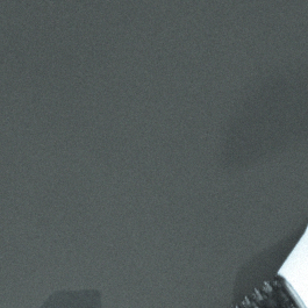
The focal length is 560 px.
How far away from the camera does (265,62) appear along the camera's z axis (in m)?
0.233

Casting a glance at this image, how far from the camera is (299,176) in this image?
0.705 ft

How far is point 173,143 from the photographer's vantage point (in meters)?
0.225

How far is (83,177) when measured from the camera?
0.224 metres

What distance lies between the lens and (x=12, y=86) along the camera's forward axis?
9.45 inches

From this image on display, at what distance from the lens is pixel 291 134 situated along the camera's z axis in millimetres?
221
